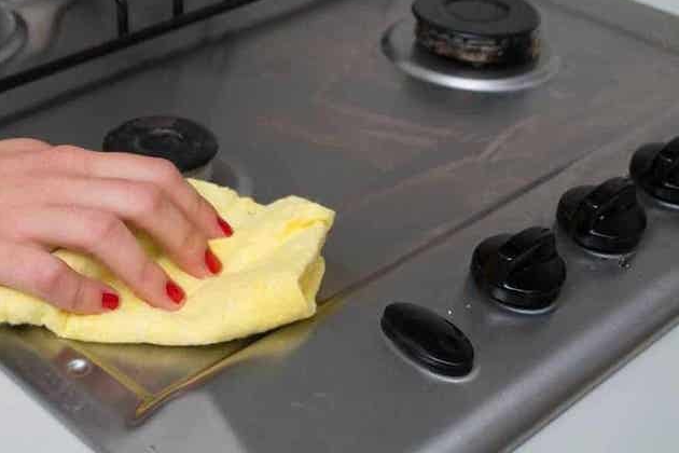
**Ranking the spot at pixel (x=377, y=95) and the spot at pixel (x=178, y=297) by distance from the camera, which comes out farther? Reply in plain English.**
That would be the spot at pixel (x=377, y=95).

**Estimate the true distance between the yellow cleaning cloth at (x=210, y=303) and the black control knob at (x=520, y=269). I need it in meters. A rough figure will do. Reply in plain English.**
I get 0.14 m.

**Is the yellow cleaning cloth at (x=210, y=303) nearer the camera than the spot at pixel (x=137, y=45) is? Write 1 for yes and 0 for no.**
1

